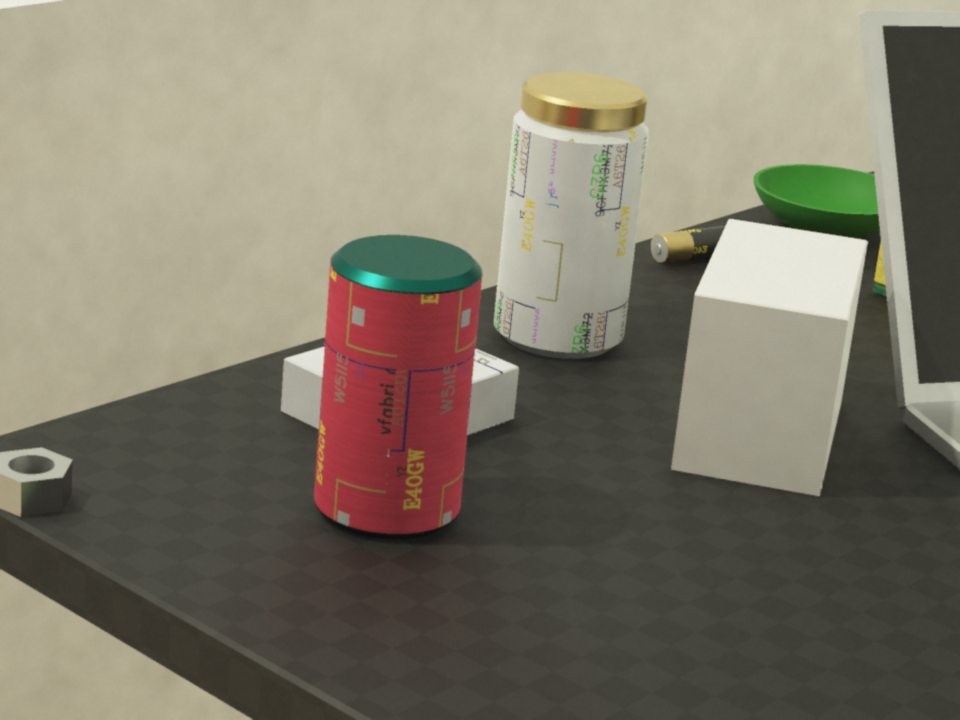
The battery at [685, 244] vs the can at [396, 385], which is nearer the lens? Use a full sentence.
Between the battery at [685, 244] and the can at [396, 385], the lens is nearest to the can.

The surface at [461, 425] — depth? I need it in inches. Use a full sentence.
The surface at [461, 425] sits 37.8 inches from the camera.

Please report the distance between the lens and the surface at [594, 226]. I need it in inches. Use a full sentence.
The surface at [594, 226] lies at roughly 45.3 inches from the camera.

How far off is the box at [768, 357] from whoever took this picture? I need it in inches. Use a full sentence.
The box at [768, 357] lies at roughly 40.5 inches from the camera.

